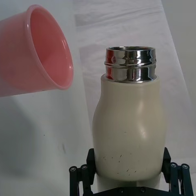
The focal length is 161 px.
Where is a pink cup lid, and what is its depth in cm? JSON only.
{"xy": [30, 53], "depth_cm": 10.1}
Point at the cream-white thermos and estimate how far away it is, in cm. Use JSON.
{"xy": [129, 131], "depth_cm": 12.4}
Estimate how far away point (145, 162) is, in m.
0.136
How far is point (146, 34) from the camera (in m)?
0.556
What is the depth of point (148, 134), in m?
0.127
